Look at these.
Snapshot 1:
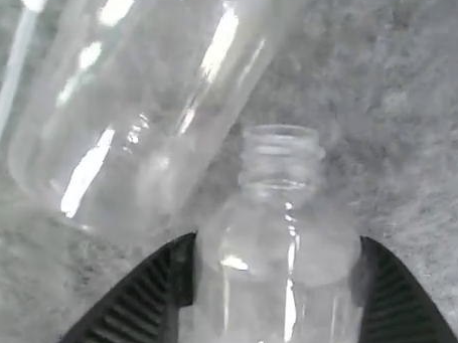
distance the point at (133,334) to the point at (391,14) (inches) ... 3.9
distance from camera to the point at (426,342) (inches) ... 3.5
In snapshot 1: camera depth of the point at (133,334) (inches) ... 3.8
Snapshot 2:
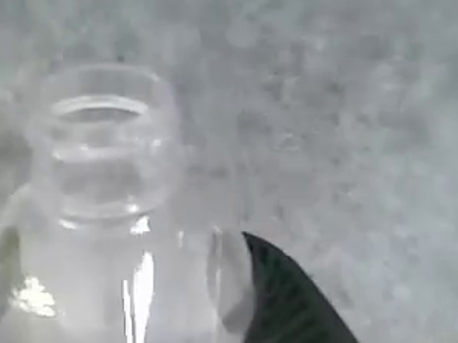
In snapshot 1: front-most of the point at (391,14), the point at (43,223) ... point at (391,14)
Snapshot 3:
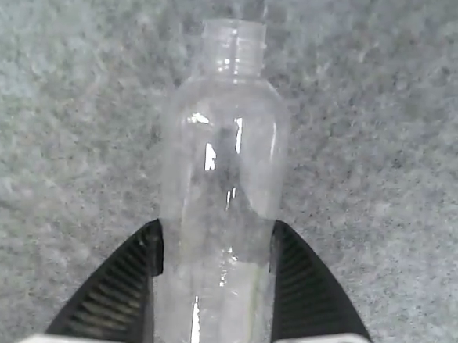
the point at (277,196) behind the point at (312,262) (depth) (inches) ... 1.4
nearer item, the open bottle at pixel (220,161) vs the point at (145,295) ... point at (145,295)
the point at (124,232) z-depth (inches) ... 5.8
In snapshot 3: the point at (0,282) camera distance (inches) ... 5.9
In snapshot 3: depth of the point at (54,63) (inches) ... 4.9
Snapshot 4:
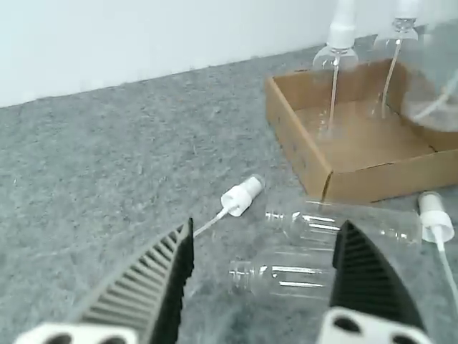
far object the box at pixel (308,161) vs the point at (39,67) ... point at (39,67)
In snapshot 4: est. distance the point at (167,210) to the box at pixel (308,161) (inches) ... 4.8
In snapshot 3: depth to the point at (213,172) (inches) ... 5.1
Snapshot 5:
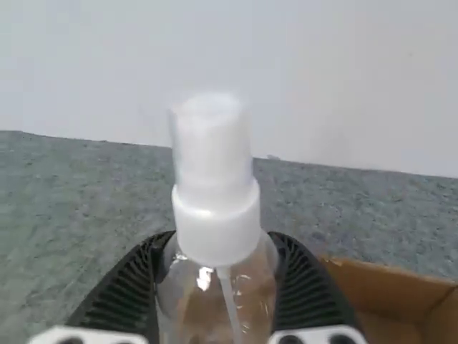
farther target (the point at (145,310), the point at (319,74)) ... point at (319,74)
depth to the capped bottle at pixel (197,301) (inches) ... 4.1
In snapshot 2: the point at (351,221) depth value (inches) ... 9.0
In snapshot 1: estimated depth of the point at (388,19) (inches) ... 4.6
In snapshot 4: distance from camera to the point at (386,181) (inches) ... 10.0
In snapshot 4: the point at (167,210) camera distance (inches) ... 10.5
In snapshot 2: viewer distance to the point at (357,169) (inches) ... 8.7
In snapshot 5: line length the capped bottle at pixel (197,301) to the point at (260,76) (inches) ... 10.6
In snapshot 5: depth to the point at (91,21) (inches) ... 12.5
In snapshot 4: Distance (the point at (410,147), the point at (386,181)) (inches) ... 3.5
